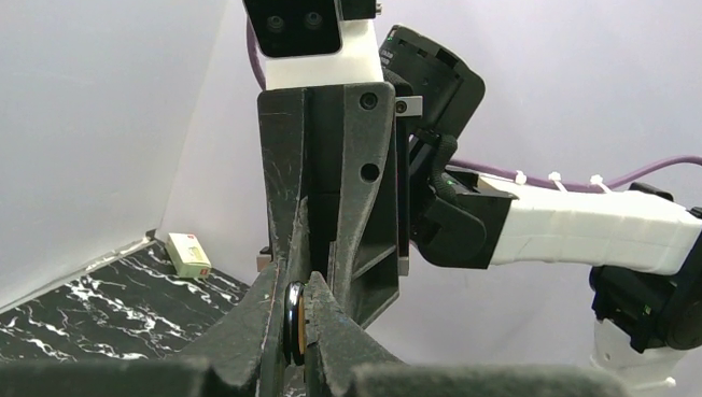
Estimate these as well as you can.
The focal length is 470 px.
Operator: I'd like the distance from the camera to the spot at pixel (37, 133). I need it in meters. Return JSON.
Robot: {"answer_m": 0.547}
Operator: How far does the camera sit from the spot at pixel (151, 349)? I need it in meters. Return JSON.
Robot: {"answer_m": 0.613}
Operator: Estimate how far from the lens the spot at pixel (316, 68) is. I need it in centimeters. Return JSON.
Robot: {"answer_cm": 23.2}
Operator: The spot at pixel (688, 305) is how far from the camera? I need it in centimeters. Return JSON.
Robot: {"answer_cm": 40.8}
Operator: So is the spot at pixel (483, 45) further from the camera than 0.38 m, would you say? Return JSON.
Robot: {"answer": true}
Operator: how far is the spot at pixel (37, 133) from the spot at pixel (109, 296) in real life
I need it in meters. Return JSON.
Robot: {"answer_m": 0.272}
